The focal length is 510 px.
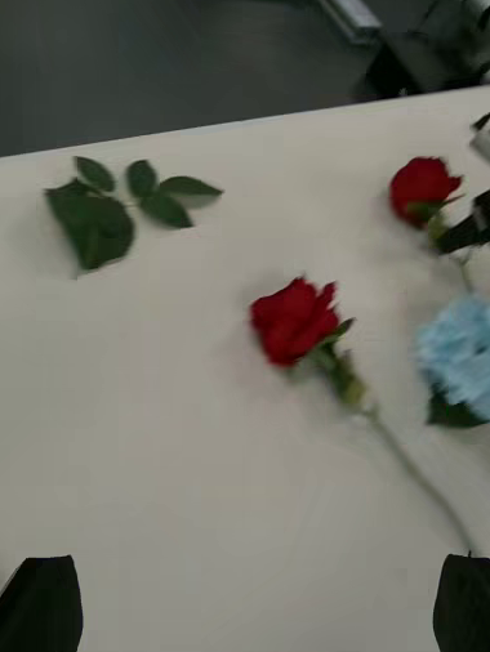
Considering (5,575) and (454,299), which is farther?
(454,299)

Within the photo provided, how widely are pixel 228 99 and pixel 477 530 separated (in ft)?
6.180

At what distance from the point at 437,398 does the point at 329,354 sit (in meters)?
0.142

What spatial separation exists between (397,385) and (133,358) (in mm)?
267

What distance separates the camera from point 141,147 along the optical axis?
0.543 metres

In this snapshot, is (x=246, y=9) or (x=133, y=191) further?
(x=246, y=9)

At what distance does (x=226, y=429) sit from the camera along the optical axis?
1.378ft

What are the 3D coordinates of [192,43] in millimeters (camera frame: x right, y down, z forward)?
(-216, -1173, 2074)

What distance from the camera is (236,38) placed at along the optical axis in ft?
7.261

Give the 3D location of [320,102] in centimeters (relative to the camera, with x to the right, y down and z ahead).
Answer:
(33.4, -99.3, 221.3)

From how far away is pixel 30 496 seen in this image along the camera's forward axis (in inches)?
13.49

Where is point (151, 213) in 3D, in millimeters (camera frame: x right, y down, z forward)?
(-91, -110, 493)

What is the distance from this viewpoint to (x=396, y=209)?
642mm

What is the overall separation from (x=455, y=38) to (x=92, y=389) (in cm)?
262.4

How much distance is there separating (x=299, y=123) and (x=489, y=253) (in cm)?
32.2

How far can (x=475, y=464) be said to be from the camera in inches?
19.67

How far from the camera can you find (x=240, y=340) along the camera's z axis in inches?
18.44

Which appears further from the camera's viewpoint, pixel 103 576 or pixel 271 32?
pixel 271 32

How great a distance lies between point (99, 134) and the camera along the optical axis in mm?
1639

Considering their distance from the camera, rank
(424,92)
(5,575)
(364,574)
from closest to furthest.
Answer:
(5,575)
(364,574)
(424,92)

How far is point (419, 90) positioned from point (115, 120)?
1.415m

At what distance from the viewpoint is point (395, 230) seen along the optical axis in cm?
64.4

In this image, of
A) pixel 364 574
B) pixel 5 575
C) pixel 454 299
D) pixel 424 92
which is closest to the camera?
pixel 5 575
